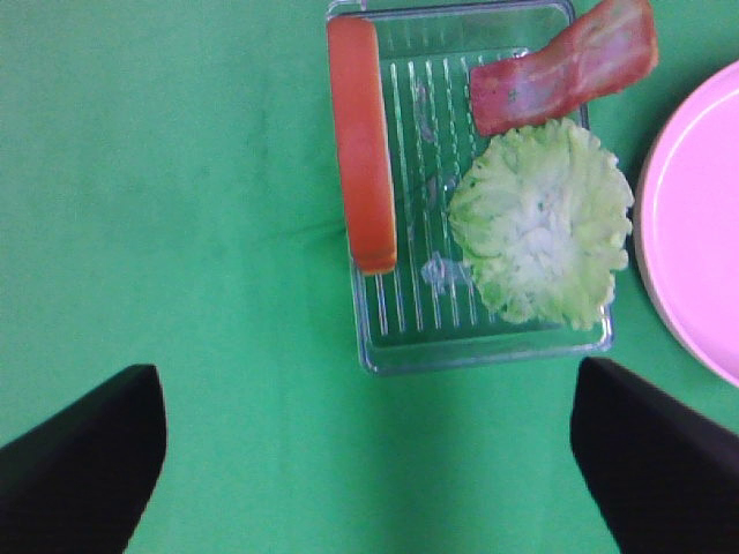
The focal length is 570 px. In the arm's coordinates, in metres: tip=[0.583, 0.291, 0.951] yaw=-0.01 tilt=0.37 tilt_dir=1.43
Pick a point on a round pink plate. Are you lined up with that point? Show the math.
Round pink plate: at (686, 212)
Going straight down, the gripper lands at: (340, 307)
Gap right in the image ≈ 0.205 m
Gap up in the image ≈ 0.059 m
Image right, in the arm's axes = (cos(yaw), sin(yaw)) = (cos(-0.01), sin(-0.01)) = (1.000, -0.010)
Image up, in the arm's axes = (-sin(yaw), cos(yaw)) = (0.010, 1.000)
Move = gap right × image right + gap up × image up = 0.205 × (1.000, -0.010) + 0.059 × (0.010, 1.000) = (0.206, 0.057) m
Target = tip + move = (0.583, 0.291) + (0.206, 0.057) = (0.789, 0.348) m
Length of the move = √(0.206² + 0.057²) = 0.214 m
Lined up (within 0.02 m)? 0.214 ≥ 0.02, so no
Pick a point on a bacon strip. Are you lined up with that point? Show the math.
Bacon strip: at (604, 52)
Going straight down, the gripper lands at: (340, 307)
Gap right in the image ≈ 0.126 m
Gap up in the image ≈ 0.132 m
Image right, in the arm's axes = (cos(yaw), sin(yaw)) = (cos(-0.01), sin(-0.01)) = (1.000, -0.010)
Image up, in the arm's axes = (-sin(yaw), cos(yaw)) = (0.010, 1.000)
Move = gap right × image right + gap up × image up = 0.126 × (1.000, -0.010) + 0.132 × (0.010, 1.000) = (0.127, 0.131) m
Target = tip + move = (0.583, 0.291) + (0.127, 0.131) = (0.710, 0.422) m
Length of the move = √(0.127² + 0.131²) = 0.182 m
Lined up (within 0.02 m)? 0.182 ≥ 0.02, so no
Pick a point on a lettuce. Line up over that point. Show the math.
Lettuce: at (539, 222)
Going straight down, the gripper lands at: (340, 307)
Gap right in the image ≈ 0.114 m
Gap up in the image ≈ 0.052 m
Image right, in the arm's axes = (cos(yaw), sin(yaw)) = (cos(-0.01), sin(-0.01)) = (1.000, -0.010)
Image up, in the arm's axes = (-sin(yaw), cos(yaw)) = (0.010, 1.000)
Move = gap right × image right + gap up × image up = 0.114 × (1.000, -0.010) + 0.052 × (0.010, 1.000) = (0.115, 0.051) m
Target = tip + move = (0.583, 0.291) + (0.115, 0.051) = (0.698, 0.342) m
Length of the move = √(0.115² + 0.051²) = 0.126 m
Lined up before moving (within 0.02 m)? 0.126 ≥ 0.02, so no
